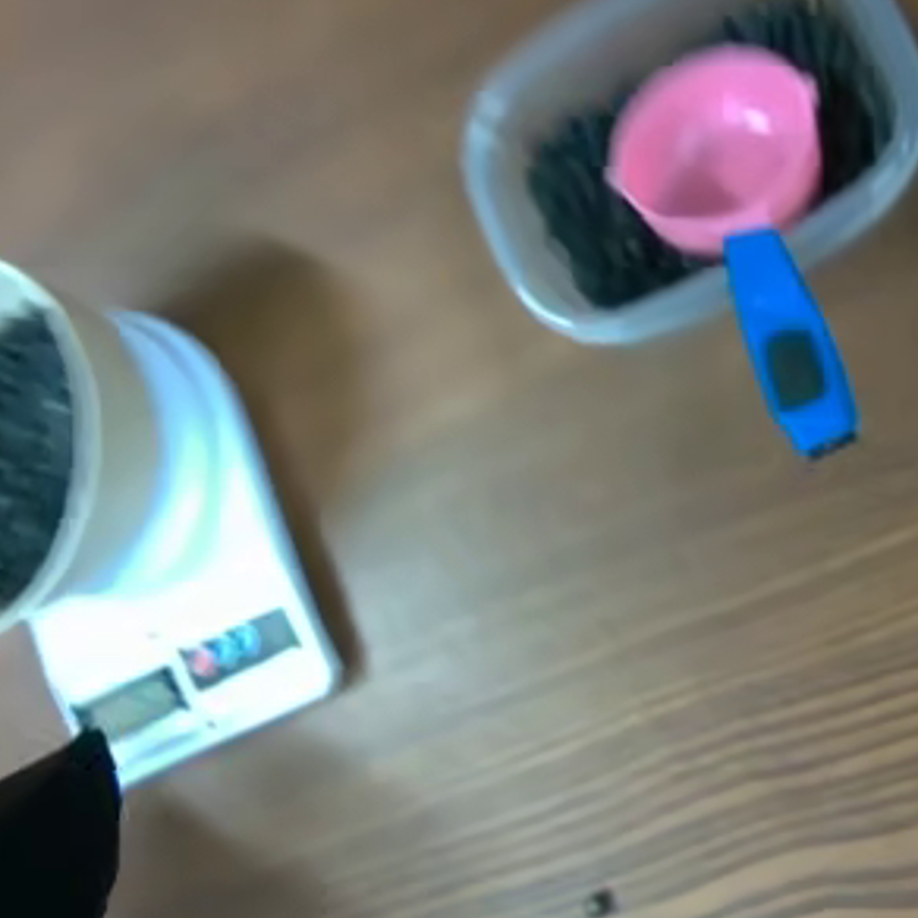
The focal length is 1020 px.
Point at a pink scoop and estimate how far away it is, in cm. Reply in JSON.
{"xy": [718, 130], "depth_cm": 38.0}
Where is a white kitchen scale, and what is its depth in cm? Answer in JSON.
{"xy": [187, 652], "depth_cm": 48.2}
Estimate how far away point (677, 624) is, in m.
0.43
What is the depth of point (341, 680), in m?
0.48
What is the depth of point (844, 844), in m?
0.40
